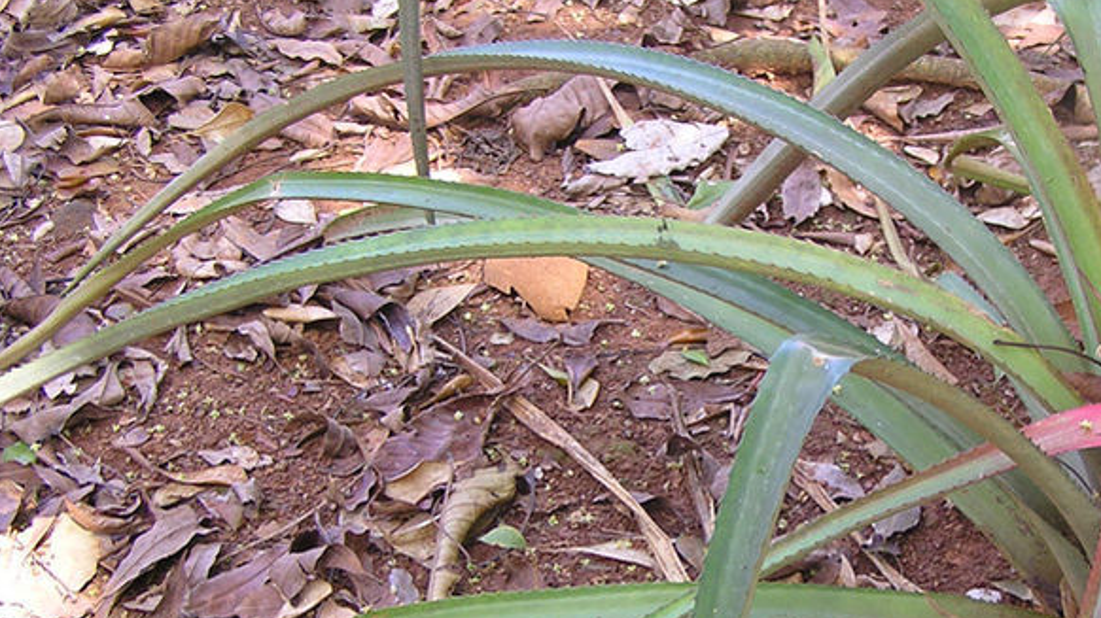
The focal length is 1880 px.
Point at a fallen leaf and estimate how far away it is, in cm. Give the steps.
Position in the image: (663, 148)
Edge pixels: (591, 167), (725, 133)
Apparent size = √((725 - 591)² + (167 - 133)²) = 138 px
Real size ≈ 11.6 cm
Depth = focal length · real size / apparent size = 1880 · 11.6 / 138 = 158.0 cm
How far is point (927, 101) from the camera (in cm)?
160.5
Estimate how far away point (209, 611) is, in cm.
126.3
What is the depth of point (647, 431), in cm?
135.9
